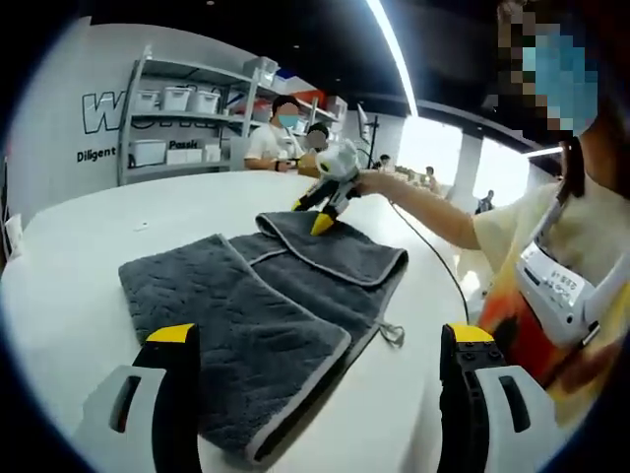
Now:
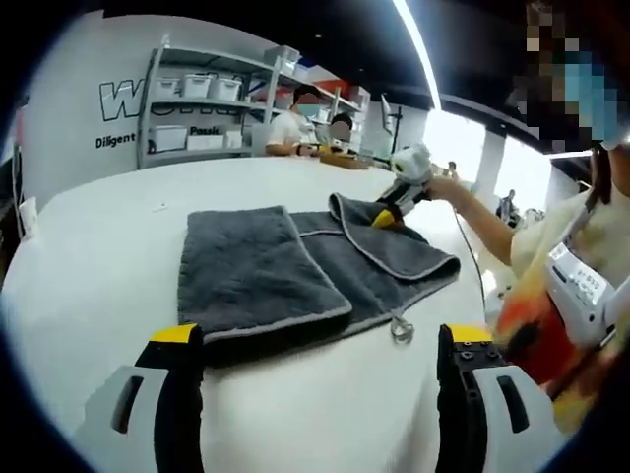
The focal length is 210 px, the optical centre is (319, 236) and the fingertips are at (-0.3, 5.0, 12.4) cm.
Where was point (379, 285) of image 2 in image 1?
[351, 298]
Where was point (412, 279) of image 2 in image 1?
[377, 283]
